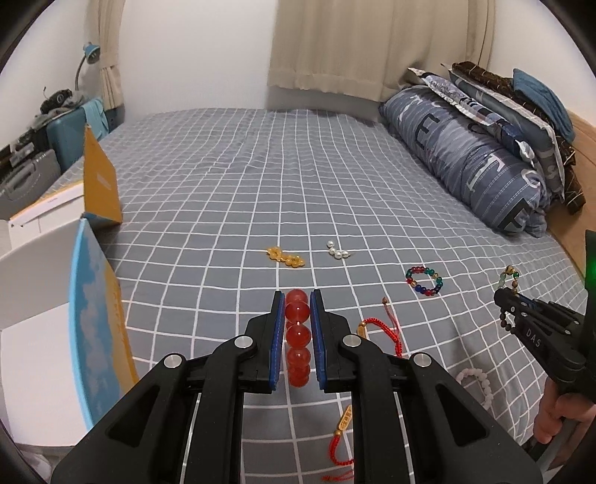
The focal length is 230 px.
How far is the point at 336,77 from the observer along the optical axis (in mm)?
796

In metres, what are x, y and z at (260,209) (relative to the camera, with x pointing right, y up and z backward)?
(-0.069, 0.067, -0.435)

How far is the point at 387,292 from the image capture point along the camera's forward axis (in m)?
0.30

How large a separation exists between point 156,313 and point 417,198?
0.64 m

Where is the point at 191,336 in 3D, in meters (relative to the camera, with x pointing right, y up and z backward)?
(-0.117, -0.103, -0.223)

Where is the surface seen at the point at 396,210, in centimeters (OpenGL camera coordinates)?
(23.3, 7.9, -49.2)

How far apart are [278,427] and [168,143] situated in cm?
90.4

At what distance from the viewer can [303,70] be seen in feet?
2.62

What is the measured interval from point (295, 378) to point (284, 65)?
107.8 centimetres

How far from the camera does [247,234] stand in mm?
369

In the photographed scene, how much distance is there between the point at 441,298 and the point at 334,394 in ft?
0.74

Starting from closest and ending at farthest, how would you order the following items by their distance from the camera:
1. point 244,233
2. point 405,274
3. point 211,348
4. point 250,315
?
point 211,348 → point 250,315 → point 405,274 → point 244,233

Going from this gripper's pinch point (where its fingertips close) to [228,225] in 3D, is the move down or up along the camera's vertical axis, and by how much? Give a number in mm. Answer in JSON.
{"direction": "up", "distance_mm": 67}

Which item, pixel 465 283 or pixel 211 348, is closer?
pixel 211 348

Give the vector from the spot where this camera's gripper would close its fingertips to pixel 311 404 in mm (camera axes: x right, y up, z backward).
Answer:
(16, -121, -53)

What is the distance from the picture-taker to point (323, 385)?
0.06 metres

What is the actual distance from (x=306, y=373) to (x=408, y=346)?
195 mm

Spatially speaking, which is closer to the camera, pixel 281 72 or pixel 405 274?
pixel 405 274

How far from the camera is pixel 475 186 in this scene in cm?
50.7

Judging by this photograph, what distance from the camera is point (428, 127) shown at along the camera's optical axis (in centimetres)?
67.4

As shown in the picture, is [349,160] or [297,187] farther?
[349,160]

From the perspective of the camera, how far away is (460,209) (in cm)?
56.0

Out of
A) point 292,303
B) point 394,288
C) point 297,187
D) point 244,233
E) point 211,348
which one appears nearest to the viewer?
point 292,303

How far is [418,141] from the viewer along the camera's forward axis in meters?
0.75

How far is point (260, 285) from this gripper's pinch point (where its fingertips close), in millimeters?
167

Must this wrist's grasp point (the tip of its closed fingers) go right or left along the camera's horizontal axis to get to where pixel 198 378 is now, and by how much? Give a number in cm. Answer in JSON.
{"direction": "left", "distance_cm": 3.1}

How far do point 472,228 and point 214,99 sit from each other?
1.19 m
